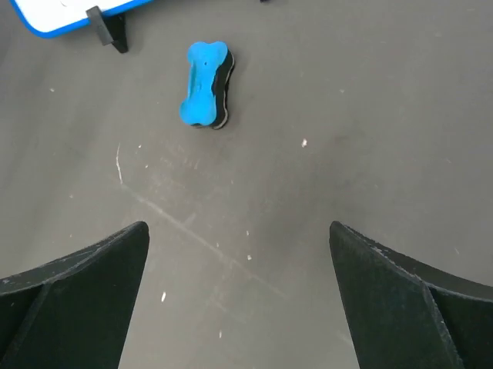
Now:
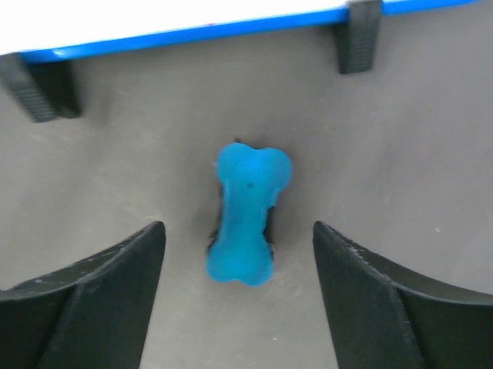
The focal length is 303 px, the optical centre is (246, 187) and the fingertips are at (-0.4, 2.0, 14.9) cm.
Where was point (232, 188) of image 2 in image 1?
[194, 65]
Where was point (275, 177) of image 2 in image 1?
[218, 57]
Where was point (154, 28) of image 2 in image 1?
out of view
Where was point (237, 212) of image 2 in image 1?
[198, 79]
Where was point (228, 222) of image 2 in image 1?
[192, 85]
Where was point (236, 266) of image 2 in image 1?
[197, 112]
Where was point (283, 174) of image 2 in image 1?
[223, 54]
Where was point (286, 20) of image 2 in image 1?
out of view
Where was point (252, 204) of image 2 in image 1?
[207, 74]
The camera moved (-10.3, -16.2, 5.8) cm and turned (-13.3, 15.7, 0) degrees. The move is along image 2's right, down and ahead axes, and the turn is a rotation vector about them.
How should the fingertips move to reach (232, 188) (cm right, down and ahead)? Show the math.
In image 1: (194, 65)
Lens distortion: small
Without the rotation = (194, 65) rotated by (13.3, -15.7, 0) degrees = (86, -46)
Parallax in y = -46 − 188 = -234 px
Pixels from centre = -46 − 187 = -233 px
Depth = (focal length × move down − pixels from centre × move ahead) ÷ parallax = (303 × (-16.2) − (-233) × 5.8) ÷ (-234) = (-4908.6 − (-1351.4)) ÷ (-234) = -3557.2 ÷ (-234) = 15.2 cm
Right of the camera = (x − centre x) × depth ÷ focal length = (232 − 246) × 15.2 ÷ 303 = -0.7 cm
Down from the camera = (y − centre y) × depth ÷ focal length = (188 − 187) × 15.2 ÷ 303 = 0.1 cm
From the fingertips = (right, down, depth) − fingertips = (-0.7, 0.1, 15.2) − (-0.4, 2.0, 14.9) = (-0.3, -1.9, 0.3) cm
Between the fingers? no
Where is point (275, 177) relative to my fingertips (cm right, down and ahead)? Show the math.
In image 1: (218, 57)
Lens distortion: small
Without the rotation = (218, 57) rotated by (13.3, -15.7, 0) degrees = (118, -52)
Parallax in y = -52 − 177 = -229 px
Pixels from centre = -52 − 187 = -239 px
Depth = (focal length × move down − pixels from centre × move ahead) ÷ parallax = (303 × (-16.2) − (-239) × 5.8) ÷ (-229) = (-4908.6 − (-1386.2)) ÷ (-229) = -3522.4 ÷ (-229) = 15.4 cm
Right of the camera = (x − centre x) × depth ÷ focal length = (275 − 246) × 15.4 ÷ 303 = 1.5 cm
Down from the camera = (y − centre y) × depth ÷ focal length = (177 − 187) × 15.4 ÷ 303 = -0.5 cm
From the fingertips = (right, down, depth) − fingertips = (1.5, -0.5, 15.4) − (-0.4, 2.0, 14.9) = (1.9, -2.5, 0.5) cm
Between the fingers? no
